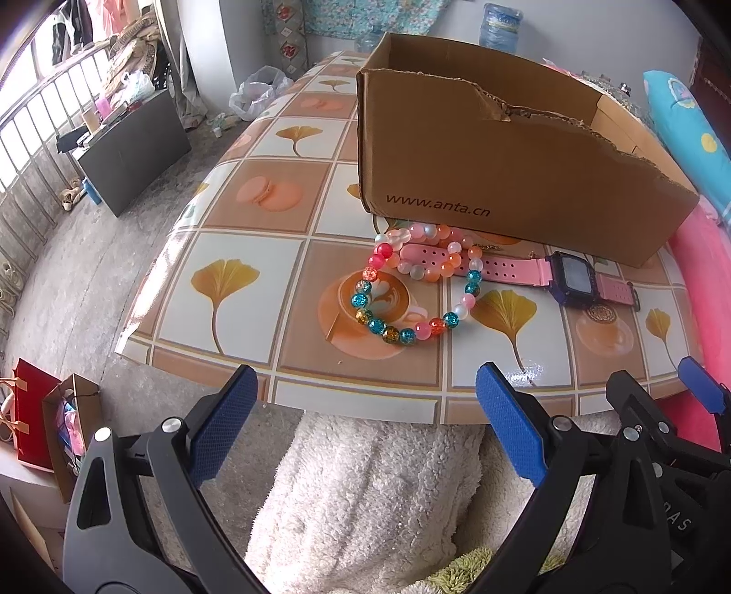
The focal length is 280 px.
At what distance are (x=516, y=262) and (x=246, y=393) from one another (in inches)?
7.46

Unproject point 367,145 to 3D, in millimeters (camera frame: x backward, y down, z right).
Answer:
(-156, -88, 0)

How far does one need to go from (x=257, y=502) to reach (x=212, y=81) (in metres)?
1.948

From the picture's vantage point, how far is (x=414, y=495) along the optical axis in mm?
130

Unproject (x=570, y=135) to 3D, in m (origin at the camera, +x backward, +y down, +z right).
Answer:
(-0.113, -0.091, 0.119)

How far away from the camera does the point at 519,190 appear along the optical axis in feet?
0.531

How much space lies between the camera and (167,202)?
3.059ft

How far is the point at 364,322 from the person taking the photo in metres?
0.160

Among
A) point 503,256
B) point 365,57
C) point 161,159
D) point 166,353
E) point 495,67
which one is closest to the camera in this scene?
point 166,353

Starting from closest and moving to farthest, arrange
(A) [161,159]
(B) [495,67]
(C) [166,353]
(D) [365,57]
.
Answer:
(C) [166,353], (B) [495,67], (D) [365,57], (A) [161,159]

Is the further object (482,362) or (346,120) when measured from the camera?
(346,120)

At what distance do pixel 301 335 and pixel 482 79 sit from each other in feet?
1.153

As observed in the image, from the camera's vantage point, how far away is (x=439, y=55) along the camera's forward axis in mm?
237

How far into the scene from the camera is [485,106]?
11.7 centimetres

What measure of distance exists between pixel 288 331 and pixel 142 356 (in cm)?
11.5

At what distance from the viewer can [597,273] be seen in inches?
7.44

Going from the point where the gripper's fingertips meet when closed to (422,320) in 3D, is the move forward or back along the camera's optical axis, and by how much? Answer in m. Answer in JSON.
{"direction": "forward", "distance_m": 0.038}

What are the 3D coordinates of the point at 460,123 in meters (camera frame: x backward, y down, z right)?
(-0.130, -0.093, 0.052)

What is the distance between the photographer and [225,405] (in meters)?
0.080

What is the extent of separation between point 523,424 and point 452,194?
15.4 cm

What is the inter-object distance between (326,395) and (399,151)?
14.8 cm

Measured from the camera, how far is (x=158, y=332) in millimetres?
156

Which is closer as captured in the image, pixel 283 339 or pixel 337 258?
pixel 283 339

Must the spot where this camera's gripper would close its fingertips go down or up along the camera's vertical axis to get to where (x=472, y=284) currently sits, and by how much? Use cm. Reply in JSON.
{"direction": "up", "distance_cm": 3.8}

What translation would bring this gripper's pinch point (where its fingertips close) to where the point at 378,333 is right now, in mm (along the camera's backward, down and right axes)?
(-28, -10, 6)

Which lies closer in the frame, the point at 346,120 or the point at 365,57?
the point at 346,120

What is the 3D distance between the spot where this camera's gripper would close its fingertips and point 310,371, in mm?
39
